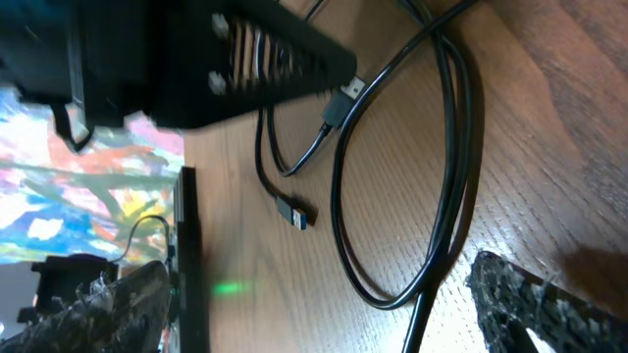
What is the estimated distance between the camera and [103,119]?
0.346 ft

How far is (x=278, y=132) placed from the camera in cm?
27.6

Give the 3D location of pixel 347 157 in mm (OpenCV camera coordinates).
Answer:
(22, -11, 191)

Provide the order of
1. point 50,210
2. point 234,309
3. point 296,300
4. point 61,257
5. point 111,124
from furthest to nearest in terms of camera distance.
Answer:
1. point 50,210
2. point 61,257
3. point 234,309
4. point 296,300
5. point 111,124

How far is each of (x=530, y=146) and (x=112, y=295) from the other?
132 mm

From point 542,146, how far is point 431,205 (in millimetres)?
47

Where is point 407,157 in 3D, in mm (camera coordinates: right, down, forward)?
(46, -9, 153)

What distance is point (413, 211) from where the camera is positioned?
146mm

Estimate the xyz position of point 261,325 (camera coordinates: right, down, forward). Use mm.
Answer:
(-40, 122, 257)

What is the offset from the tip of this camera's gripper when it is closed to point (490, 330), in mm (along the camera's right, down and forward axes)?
(48, 7, -10)

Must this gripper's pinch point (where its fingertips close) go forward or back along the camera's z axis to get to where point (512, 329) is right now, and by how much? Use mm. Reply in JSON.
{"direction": "back", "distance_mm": 23}

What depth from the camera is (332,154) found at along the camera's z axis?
0.206 m

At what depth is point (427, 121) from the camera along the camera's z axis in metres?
0.146

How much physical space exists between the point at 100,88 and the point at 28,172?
110.7cm

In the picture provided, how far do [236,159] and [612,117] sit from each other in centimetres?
31.7

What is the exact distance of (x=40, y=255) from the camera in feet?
4.081

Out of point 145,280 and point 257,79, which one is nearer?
point 145,280

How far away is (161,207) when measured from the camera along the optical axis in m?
1.203

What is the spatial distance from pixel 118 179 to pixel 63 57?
106.2cm

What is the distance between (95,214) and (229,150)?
102.7 centimetres

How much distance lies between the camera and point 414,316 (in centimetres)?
13.6

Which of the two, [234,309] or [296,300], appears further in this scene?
[234,309]

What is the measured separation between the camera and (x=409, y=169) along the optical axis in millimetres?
151

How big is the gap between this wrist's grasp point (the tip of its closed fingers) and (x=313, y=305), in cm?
11.7

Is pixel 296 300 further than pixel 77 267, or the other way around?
pixel 77 267

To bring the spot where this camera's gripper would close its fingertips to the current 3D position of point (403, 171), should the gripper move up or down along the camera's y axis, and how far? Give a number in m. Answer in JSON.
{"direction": "up", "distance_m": 0.037}

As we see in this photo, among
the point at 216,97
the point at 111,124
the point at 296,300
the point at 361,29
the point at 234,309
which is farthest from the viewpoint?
the point at 234,309
